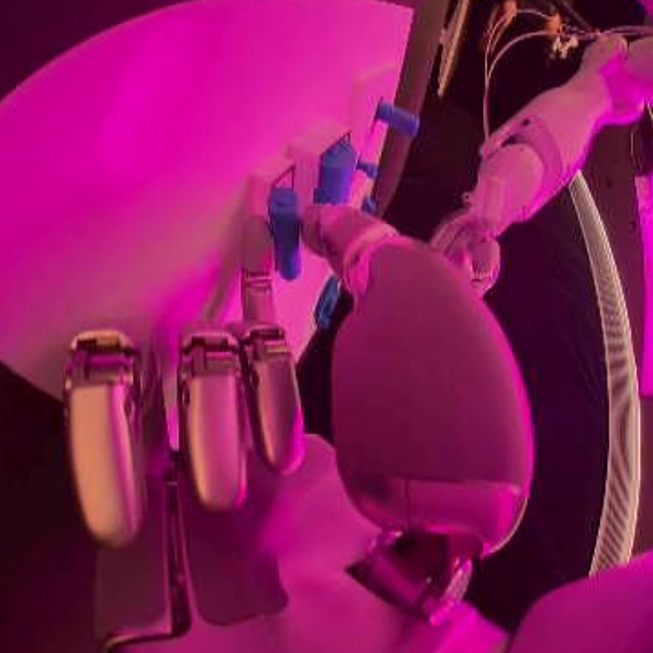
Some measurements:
closer one (the spot at pixel (103, 267), the spot at pixel (294, 296)) ... The spot at pixel (103, 267)
distance from camera to the spot at pixel (210, 84) ... 6.1 centimeters
the spot at pixel (387, 79) observed depth ... 20.3 centimeters
depth to the spot at pixel (203, 128) ... 6.9 centimeters
